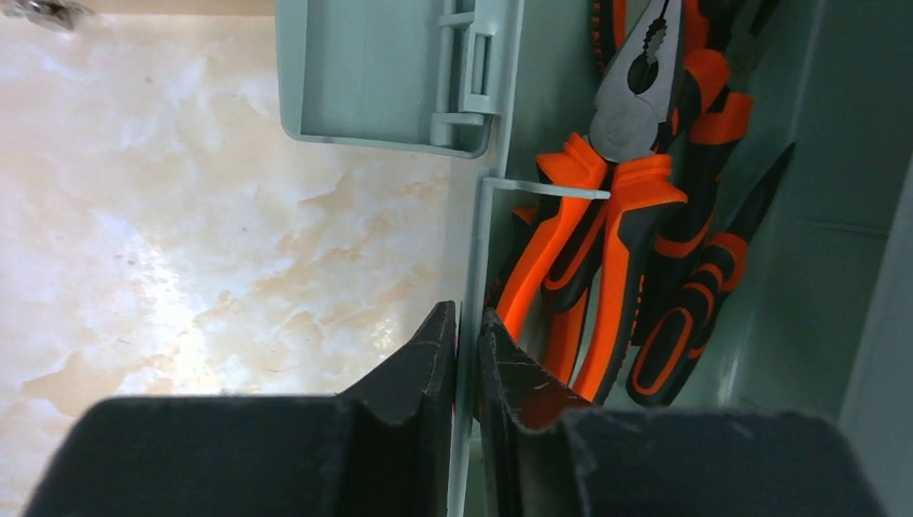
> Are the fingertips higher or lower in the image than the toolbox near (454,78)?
lower
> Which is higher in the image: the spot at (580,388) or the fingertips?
the fingertips
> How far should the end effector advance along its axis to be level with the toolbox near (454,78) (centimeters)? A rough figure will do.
4 cm
